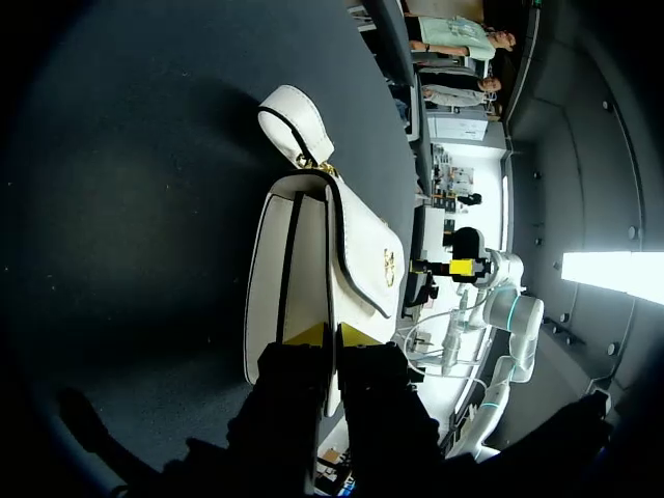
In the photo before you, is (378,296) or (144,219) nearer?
(144,219)

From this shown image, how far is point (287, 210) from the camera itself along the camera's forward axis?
0.132 meters

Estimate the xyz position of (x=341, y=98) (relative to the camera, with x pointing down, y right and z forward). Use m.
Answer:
(-0.164, 0.011, 0.202)

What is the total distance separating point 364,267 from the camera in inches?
5.18

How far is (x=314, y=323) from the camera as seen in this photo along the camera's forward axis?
10.9cm

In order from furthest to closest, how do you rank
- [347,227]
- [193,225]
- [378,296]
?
[378,296] → [347,227] → [193,225]

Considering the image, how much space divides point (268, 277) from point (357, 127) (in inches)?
8.65

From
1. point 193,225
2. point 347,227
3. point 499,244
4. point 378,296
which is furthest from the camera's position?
point 499,244

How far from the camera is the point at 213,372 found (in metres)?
0.100

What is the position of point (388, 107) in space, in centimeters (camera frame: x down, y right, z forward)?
(-29.6, 12.0, 38.7)

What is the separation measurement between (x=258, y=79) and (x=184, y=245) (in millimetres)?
109

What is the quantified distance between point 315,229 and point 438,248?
67.00 inches

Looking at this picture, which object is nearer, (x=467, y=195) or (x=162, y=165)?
(x=162, y=165)

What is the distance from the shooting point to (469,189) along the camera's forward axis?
4.765 metres

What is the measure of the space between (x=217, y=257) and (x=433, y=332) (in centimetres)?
562.2

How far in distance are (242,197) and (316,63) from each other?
0.152 m

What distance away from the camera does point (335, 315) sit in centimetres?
10.7

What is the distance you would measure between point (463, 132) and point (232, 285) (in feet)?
17.384

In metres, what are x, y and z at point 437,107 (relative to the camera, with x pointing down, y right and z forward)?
(-2.737, 2.069, 3.304)

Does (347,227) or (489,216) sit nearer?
(347,227)

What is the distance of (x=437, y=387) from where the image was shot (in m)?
4.378

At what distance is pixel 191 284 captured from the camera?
9.0 cm

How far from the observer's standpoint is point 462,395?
4097 mm
